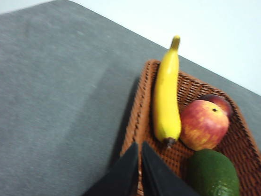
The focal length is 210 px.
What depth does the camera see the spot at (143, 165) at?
0.103m
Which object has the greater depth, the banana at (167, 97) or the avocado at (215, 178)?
The banana
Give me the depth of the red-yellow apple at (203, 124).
0.293m
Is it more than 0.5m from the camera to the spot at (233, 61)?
Yes
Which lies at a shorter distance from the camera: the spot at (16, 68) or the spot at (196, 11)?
The spot at (16, 68)
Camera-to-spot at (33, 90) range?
0.300m
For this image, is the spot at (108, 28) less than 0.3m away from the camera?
No
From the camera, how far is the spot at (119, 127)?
0.313m
